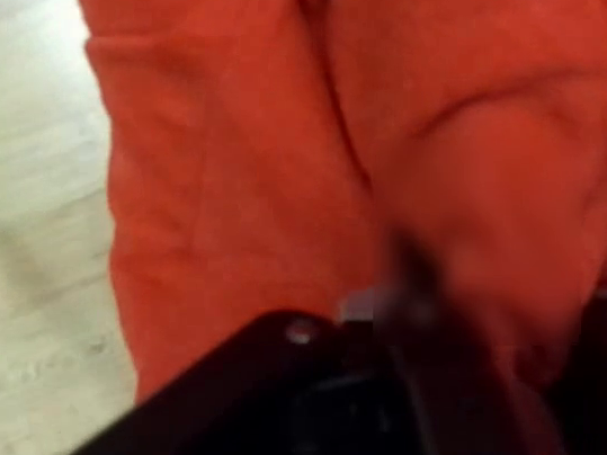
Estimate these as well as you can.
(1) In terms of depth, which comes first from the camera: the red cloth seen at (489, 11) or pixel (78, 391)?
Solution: the red cloth seen at (489, 11)
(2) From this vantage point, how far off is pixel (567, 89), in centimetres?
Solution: 12.9 centimetres
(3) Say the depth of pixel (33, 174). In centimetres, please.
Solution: 23.3 centimetres
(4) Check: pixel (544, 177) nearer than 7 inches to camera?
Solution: yes
